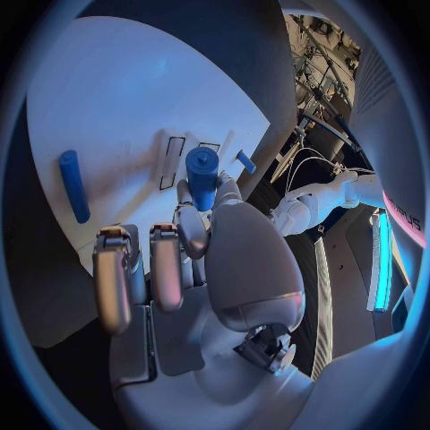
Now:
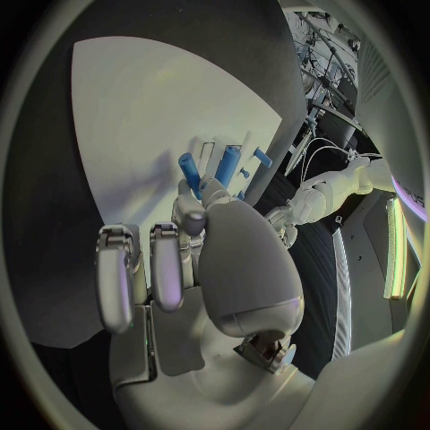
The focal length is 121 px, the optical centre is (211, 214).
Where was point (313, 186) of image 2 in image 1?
[298, 198]
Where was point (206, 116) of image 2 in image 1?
[177, 107]
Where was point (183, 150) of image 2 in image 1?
[147, 144]
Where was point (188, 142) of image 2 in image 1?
[154, 135]
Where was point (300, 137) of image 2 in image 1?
[288, 146]
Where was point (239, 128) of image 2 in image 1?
[219, 126]
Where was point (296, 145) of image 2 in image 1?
[283, 154]
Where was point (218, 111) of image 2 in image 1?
[192, 102]
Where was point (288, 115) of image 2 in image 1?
[277, 120]
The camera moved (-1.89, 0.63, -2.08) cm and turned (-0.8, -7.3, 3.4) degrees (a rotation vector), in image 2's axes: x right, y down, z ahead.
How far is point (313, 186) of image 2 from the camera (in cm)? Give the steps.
In image 1: (298, 198)
Lens distortion: too large to triangulate
Estimated depth ≈ 30.1 cm
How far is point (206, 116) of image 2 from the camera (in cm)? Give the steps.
In image 1: (177, 107)
Lens distortion: too large to triangulate
Estimated depth ≈ 11.5 cm
